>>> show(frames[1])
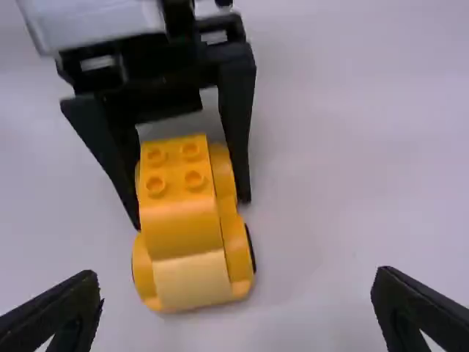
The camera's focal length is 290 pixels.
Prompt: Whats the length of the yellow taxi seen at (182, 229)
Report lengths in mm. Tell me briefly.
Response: Looks like 84 mm.

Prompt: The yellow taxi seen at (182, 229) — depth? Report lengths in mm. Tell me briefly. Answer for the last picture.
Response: 123 mm or so.

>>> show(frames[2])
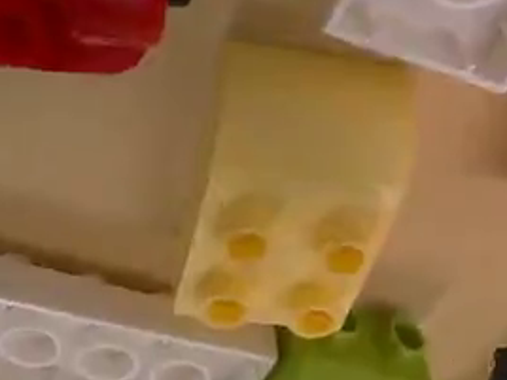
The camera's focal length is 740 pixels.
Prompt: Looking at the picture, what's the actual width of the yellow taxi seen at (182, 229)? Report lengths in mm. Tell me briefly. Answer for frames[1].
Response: 48 mm, roughly.

